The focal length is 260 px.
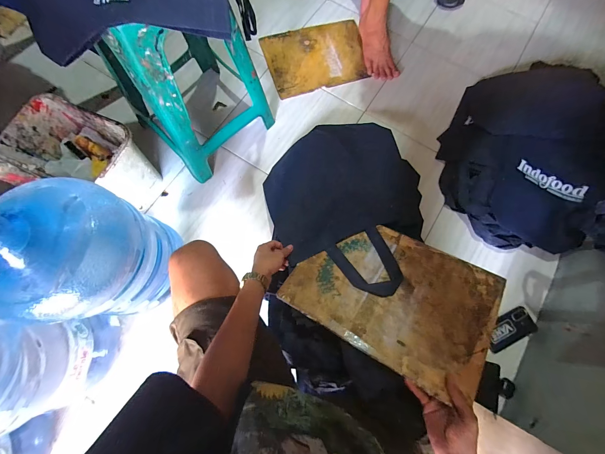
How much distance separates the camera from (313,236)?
0.661m

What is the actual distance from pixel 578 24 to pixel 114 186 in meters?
1.865

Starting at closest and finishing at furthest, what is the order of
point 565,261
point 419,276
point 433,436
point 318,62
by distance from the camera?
point 433,436 → point 419,276 → point 565,261 → point 318,62

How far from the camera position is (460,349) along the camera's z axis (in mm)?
483

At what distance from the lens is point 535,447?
1.500ft

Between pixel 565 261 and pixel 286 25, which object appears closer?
pixel 565 261

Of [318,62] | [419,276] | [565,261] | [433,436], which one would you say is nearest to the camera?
[433,436]

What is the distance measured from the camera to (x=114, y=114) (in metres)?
0.931

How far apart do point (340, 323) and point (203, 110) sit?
863mm

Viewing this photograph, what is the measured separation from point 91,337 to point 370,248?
691 mm

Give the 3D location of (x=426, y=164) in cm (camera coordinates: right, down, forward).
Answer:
(43.6, -21.8, 91.9)

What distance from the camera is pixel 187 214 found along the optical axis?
84.3cm

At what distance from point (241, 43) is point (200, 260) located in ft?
1.743

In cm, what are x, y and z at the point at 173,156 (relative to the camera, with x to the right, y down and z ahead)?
(-43.7, -23.8, 88.4)

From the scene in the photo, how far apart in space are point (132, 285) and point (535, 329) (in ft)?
3.496

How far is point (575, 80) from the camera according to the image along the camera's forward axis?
0.907 m

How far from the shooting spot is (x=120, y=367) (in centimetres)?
73.2

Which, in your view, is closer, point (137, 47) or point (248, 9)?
point (137, 47)

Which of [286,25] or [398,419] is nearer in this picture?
[398,419]

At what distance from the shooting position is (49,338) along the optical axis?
0.511 meters

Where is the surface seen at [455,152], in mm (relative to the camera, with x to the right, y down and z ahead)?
(531, -259, 911)

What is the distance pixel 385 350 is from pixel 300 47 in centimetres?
109.3

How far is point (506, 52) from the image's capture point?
107.6 cm
